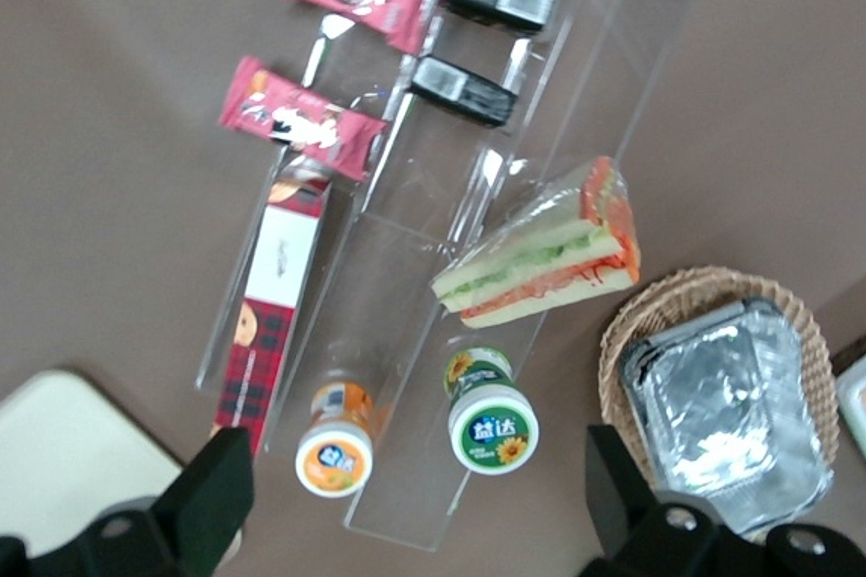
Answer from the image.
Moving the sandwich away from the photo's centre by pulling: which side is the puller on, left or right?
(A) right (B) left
(A) right
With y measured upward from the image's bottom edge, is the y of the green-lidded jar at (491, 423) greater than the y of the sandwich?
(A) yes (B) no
(B) no
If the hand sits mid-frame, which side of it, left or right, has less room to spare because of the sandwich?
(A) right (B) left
(A) right
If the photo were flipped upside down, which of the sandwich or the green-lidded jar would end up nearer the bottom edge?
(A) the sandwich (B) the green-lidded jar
(A) the sandwich
